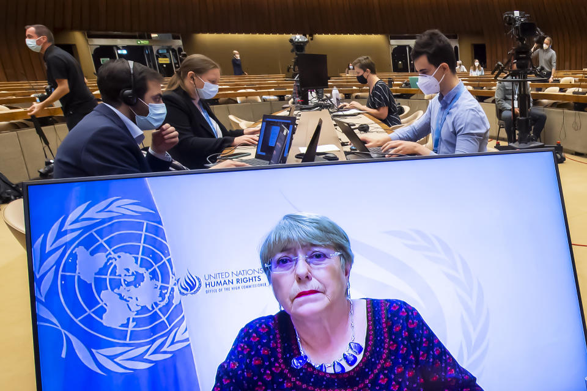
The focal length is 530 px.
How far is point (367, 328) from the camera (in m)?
1.592
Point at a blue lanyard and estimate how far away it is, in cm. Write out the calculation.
Pixel: (444, 118)
Edges: (432, 149), (460, 85)
Size in the image = √((460 − 432)² + (149 − 85)²) = 70 px
Actual size ≈ 42.9 cm
Distance = focal length × actual size / size in the image = 530 × 42.9 / 70 = 324.8 cm
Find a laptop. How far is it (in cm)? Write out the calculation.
Pixel: (271, 138)
Edges: (255, 165), (286, 116)
Size in the image = √((286 − 255)² + (165 − 116)²) = 58 px
Actual size ≈ 36.3 cm
Distance = focal length × actual size / size in the image = 530 × 36.3 / 58 = 331.7 cm
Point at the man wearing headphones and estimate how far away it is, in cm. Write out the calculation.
Pixel: (120, 127)
Edges: (83, 176), (158, 73)
Size in the image = √((158 − 83)² + (176 − 73)²) = 127 px
Actual size ≈ 65.0 cm
Distance = focal length × actual size / size in the image = 530 × 65.0 / 127 = 271.3 cm
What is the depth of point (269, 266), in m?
1.597
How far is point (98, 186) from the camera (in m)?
1.600
